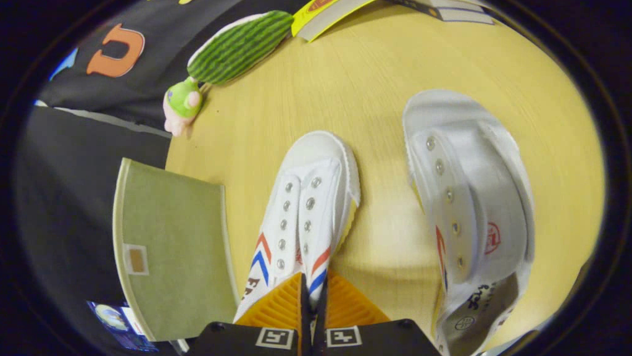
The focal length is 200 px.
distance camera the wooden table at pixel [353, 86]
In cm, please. It's roughly 21.3 cm from the lens.
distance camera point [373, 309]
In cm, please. It's roughly 8.1 cm from the lens.
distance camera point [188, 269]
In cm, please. It's roughly 20.3 cm from the lens.
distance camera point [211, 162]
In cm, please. It's roughly 37.0 cm from the lens.
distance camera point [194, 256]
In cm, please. It's roughly 22.1 cm from the lens.
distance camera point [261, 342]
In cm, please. It's roughly 4.9 cm from the lens.
